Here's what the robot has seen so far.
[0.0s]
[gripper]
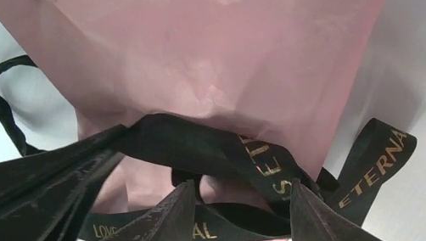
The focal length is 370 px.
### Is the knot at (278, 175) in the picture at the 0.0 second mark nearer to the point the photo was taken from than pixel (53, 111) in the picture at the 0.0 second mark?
yes

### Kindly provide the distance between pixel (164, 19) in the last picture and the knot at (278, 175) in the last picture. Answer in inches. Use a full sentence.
The distance from pixel (164, 19) in the last picture to the knot at (278, 175) in the last picture is 3.1 inches.

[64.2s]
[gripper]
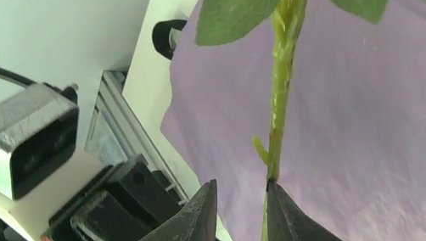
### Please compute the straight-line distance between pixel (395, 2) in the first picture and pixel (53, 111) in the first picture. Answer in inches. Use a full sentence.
The distance separating pixel (395, 2) in the first picture and pixel (53, 111) in the first picture is roughly 9.7 inches.

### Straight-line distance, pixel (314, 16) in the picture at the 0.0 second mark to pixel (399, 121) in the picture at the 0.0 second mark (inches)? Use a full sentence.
A straight line from pixel (314, 16) in the picture at the 0.0 second mark to pixel (399, 121) in the picture at the 0.0 second mark would be 3.6 inches long.

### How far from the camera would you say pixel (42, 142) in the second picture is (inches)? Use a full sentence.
The camera is separated from pixel (42, 142) in the second picture by 6.8 inches.

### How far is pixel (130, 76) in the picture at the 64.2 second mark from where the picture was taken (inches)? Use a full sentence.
Pixel (130, 76) in the picture at the 64.2 second mark appears at a camera distance of 21.7 inches.

